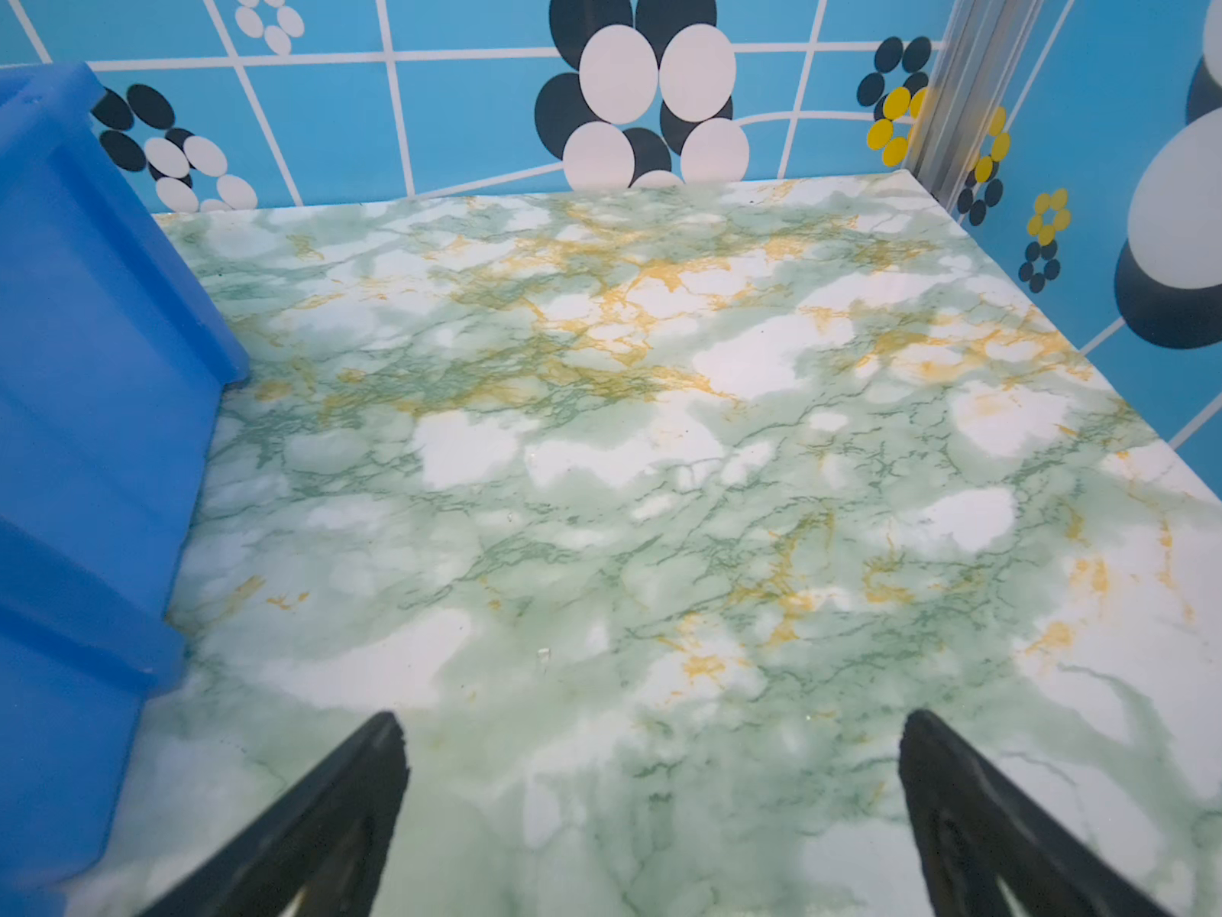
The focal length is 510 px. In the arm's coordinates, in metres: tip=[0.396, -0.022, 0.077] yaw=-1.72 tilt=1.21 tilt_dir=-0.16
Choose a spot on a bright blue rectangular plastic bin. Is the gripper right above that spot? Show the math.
Bright blue rectangular plastic bin: at (57, 348)
Where the gripper would land: (617, 822)
Error right in the image ≈ -0.176 m
Error up in the image ≈ 0.099 m
Image right, in the arm's axes = (cos(yaw), sin(yaw)) = (cos(-1.72), sin(-1.72)) = (-0.149, -0.989)
Image up, in the arm's axes = (-sin(yaw), cos(yaw)) = (0.989, -0.149)
Move = error right · image right + error up · image up = -0.176 · (-0.149, -0.989) + 0.099 · (0.989, -0.149) = (0.124, 0.159) m
Goal = tip + move = (0.396, -0.022) + (0.124, 0.159) = (0.520, 0.137) m
Distance to move = √(0.124² + 0.159²) = 0.202 m
Lined up (within 0.02 m)? 0.202 ≥ 0.02, so no
